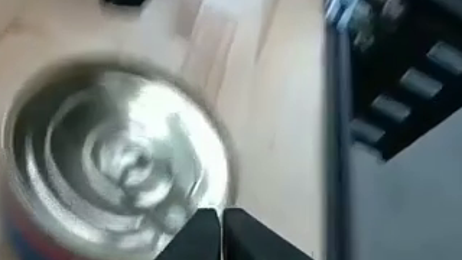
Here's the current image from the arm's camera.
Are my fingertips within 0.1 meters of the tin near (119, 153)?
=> Yes.
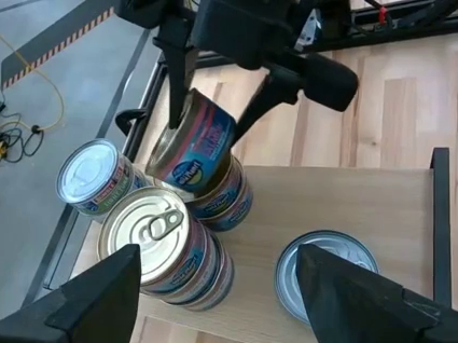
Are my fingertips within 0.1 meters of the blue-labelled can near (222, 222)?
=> No.
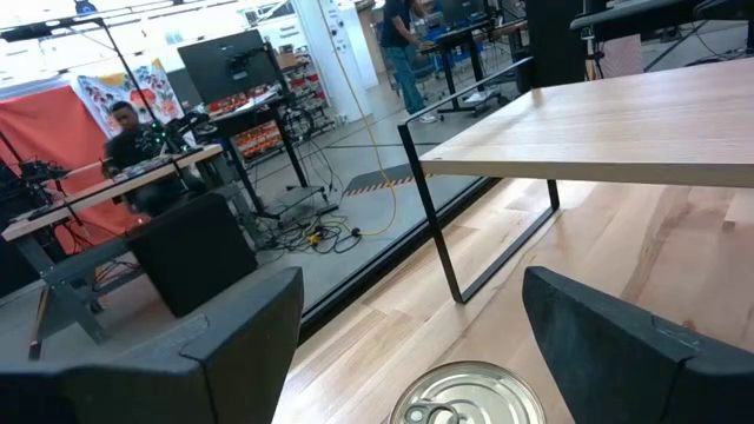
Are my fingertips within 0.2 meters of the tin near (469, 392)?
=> Yes.
